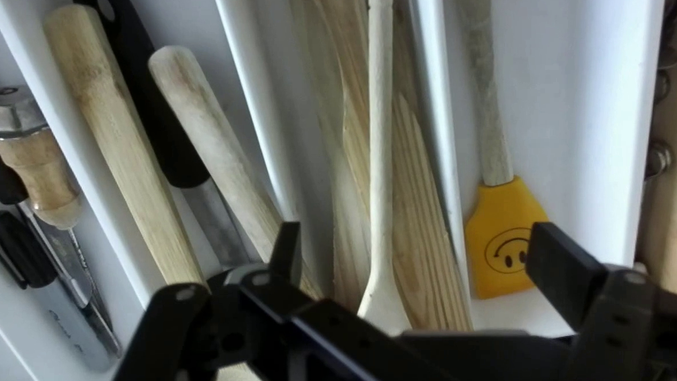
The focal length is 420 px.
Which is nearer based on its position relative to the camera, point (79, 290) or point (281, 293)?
point (281, 293)

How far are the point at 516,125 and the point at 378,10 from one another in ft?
0.365

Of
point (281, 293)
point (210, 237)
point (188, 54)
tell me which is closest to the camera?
point (281, 293)

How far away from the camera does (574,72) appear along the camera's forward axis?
24.0 centimetres

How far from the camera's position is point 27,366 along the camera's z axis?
0.268m

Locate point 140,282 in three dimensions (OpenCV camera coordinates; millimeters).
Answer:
(-114, 53, 240)

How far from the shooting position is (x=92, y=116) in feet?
0.668

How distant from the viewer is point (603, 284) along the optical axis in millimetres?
117

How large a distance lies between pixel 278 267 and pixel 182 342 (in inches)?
1.54

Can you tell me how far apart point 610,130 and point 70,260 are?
0.333 metres

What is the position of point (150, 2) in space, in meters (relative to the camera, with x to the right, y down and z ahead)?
(-0.095, -0.095, 0.212)

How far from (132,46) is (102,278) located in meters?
0.165

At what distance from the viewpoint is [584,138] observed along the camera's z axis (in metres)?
0.251

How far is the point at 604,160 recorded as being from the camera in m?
0.240

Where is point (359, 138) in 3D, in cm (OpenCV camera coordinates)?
(1.1, -2.7, 21.9)

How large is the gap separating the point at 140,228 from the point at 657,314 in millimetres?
218

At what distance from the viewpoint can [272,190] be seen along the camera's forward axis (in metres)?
0.227

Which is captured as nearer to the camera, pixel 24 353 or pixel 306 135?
pixel 306 135

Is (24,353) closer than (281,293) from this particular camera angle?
No

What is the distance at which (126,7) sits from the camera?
20.3 cm

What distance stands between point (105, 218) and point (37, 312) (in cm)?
11.3

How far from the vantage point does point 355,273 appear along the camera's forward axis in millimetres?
249

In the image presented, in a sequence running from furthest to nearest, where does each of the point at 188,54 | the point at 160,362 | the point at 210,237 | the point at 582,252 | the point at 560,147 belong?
1. the point at 210,237
2. the point at 560,147
3. the point at 188,54
4. the point at 582,252
5. the point at 160,362
